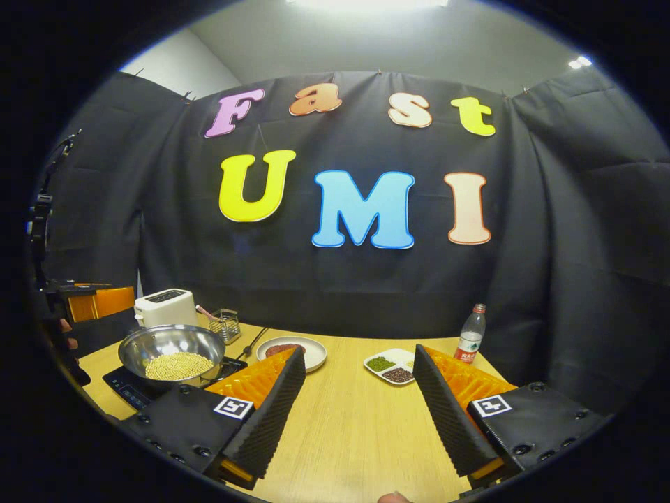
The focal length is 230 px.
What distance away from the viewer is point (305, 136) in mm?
794

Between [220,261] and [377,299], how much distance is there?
2.102 ft

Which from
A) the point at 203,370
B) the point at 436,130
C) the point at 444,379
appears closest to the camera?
the point at 444,379

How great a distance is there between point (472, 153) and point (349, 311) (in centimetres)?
84.7

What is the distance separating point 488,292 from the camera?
2.197 ft

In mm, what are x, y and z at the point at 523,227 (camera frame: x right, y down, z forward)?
(701, -111, 619)

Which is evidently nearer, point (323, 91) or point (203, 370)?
point (203, 370)

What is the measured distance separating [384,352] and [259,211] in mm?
701

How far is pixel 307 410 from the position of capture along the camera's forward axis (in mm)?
359

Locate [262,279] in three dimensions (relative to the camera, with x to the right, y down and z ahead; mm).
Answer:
(-280, 117, 819)

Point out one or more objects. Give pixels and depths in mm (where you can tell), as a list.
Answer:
- pot (172, 349)
- wooden table (357, 433)
- bottle (471, 335): 445 mm
- cooktop (123, 386)
- divided dish (389, 369): 496 mm

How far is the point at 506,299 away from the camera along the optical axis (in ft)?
2.097

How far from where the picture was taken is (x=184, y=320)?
0.590 meters

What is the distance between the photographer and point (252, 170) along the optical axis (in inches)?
32.18

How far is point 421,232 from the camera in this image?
726 millimetres

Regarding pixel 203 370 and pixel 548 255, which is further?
pixel 548 255

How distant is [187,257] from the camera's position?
2.810ft

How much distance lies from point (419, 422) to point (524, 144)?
119.3cm
